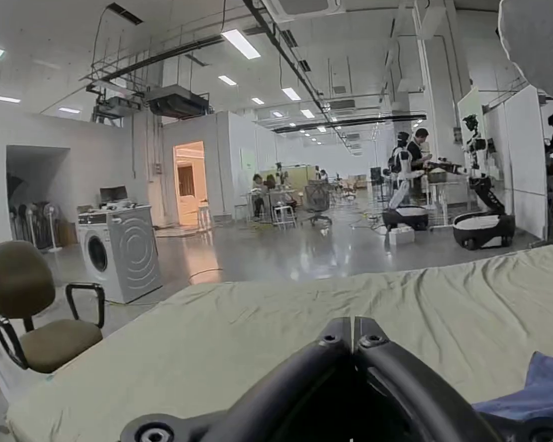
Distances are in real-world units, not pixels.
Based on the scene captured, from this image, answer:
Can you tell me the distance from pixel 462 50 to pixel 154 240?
706.2 centimetres

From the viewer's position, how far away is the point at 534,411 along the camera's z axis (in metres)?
0.289

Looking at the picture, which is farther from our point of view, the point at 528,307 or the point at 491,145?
the point at 491,145

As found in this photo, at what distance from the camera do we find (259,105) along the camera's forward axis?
820.8 centimetres

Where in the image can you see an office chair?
(30, 308)

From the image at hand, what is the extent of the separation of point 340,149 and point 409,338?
727.3cm

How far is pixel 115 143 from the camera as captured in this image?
7.196 meters

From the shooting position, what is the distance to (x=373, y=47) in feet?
22.776

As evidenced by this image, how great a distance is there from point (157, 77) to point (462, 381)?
887.8 centimetres

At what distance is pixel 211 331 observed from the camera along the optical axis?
0.919m

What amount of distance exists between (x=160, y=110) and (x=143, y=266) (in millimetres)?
5683

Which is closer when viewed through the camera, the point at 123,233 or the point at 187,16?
the point at 123,233

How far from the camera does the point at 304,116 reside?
7915 millimetres

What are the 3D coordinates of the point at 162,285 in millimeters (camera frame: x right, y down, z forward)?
(-1266, 700, 2983)

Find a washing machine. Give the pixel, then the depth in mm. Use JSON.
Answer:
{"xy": [120, 256], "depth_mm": 2412}

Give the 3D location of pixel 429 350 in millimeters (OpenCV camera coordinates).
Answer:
(361, 337, 600)

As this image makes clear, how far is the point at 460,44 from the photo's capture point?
15.626 ft

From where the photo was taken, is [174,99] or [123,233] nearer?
[123,233]

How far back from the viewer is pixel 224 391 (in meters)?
0.603
